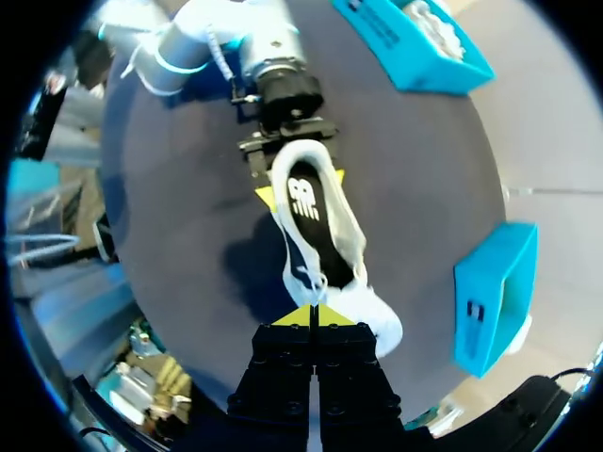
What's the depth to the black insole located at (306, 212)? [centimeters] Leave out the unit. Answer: 26.1
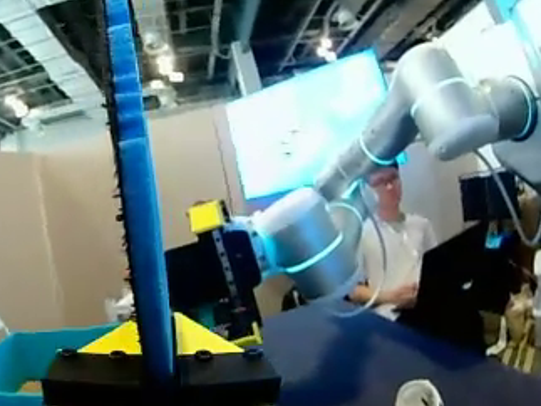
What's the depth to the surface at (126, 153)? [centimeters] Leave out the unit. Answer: 7.0
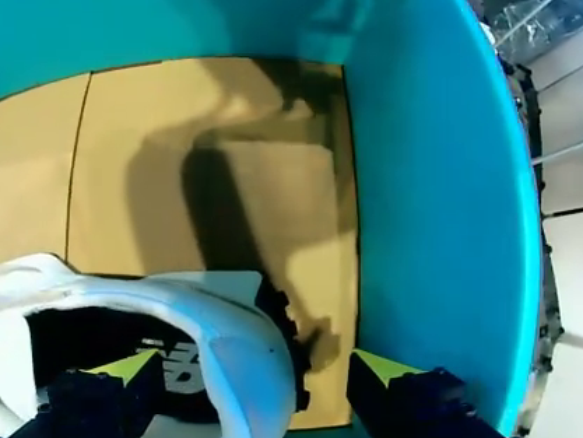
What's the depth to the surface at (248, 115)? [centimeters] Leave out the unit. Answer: 20.3
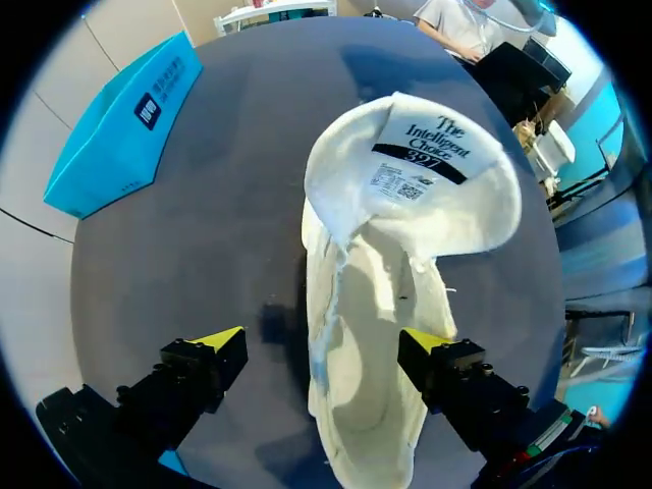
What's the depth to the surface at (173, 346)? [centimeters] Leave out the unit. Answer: 6.4
